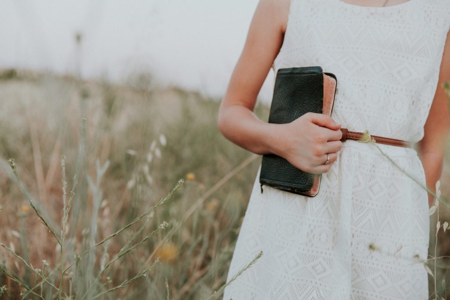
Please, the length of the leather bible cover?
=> 8.1 inches
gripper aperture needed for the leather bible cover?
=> 4.0 inches
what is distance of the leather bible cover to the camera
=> 41.6 inches
